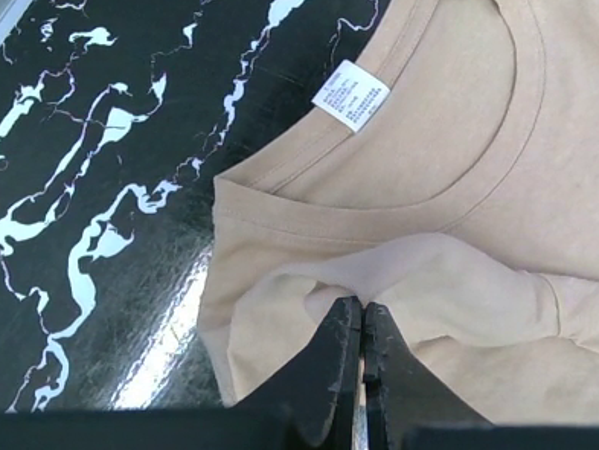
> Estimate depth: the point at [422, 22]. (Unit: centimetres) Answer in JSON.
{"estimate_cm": 32.6}
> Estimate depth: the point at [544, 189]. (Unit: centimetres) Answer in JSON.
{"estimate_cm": 31.6}
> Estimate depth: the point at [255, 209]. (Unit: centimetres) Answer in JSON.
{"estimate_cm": 31.5}
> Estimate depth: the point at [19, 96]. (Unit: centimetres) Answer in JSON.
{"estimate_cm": 32.7}
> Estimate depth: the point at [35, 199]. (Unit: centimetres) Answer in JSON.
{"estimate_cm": 32.2}
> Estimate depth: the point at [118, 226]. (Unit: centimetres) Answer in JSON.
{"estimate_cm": 32.0}
